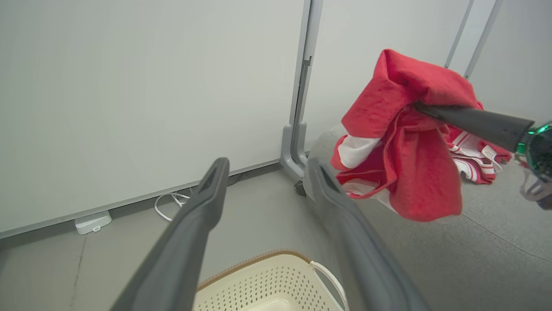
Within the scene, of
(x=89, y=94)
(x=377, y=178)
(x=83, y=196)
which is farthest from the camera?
(x=83, y=196)

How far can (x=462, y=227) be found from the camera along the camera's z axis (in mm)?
331

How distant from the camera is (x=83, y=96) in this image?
483 millimetres

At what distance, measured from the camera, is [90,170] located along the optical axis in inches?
22.14

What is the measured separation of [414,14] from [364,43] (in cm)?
31.8

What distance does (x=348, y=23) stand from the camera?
77.7cm

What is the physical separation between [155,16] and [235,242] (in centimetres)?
64.6

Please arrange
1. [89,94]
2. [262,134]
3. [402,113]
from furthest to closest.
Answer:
[262,134]
[89,94]
[402,113]

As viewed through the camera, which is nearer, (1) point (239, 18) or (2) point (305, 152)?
(1) point (239, 18)

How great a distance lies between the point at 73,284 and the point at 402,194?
756 mm

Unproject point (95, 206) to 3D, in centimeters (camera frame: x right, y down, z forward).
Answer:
(-54.4, 17.2, 61.1)

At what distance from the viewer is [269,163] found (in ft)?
2.995

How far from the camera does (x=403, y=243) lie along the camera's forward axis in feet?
1.340

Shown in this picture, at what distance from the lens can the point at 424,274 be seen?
1.235 feet

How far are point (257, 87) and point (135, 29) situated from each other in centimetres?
36.4

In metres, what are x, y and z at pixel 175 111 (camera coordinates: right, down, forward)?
(-0.297, -0.112, 0.612)

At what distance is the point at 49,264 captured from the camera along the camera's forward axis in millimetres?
523

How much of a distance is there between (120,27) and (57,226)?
0.645 meters

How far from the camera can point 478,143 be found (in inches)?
17.10

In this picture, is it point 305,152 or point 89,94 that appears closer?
point 89,94

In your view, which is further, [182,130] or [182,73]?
[182,130]

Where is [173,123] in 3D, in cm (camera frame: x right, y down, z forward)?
(-30.7, -7.9, 62.4)

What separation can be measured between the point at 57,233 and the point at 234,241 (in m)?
0.551
